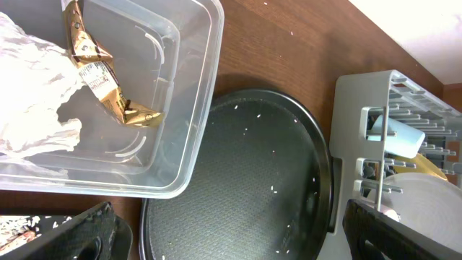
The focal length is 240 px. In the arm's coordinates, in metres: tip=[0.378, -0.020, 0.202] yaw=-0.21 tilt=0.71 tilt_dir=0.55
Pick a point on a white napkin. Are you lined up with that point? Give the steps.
White napkin: at (40, 80)
Where the gripper would land, going straight down: (134, 160)
Gap right in the picture: about -0.083 m
Gap up in the picture: about 0.076 m
Picture right, in the arm's axes = (cos(yaw), sin(yaw)) = (cos(-0.21), sin(-0.21)) = (0.978, -0.208)
Picture up, in the arm's axes = (-sin(yaw), cos(yaw)) = (0.208, 0.978)
Move = gap right * picture right + gap up * picture up = -0.083 * (0.978, -0.208) + 0.076 * (0.208, 0.978) = (-0.065, 0.092) m
Target = tip + move = (0.378, -0.020) + (-0.065, 0.092) = (0.313, 0.072) m
Distance to move = sqrt((-0.065)^2 + 0.092^2) = 0.113 m
Lined up (within 0.02 m)? 0.113 >= 0.02, so no
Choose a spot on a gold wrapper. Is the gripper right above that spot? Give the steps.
Gold wrapper: at (92, 58)
Where the gripper would land, going straight down: (134, 160)
Gap right in the picture: about -0.045 m
Gap up in the picture: about 0.101 m
Picture right, in the arm's axes = (cos(yaw), sin(yaw)) = (cos(-0.21), sin(-0.21)) = (0.978, -0.208)
Picture up, in the arm's axes = (-sin(yaw), cos(yaw)) = (0.208, 0.978)
Move = gap right * picture right + gap up * picture up = -0.045 * (0.978, -0.208) + 0.101 * (0.208, 0.978) = (-0.023, 0.108) m
Target = tip + move = (0.378, -0.020) + (-0.023, 0.108) = (0.355, 0.088) m
Distance to move = sqrt((-0.023)^2 + 0.108^2) = 0.110 m
Lined up (within 0.02 m)? 0.110 >= 0.02, so no
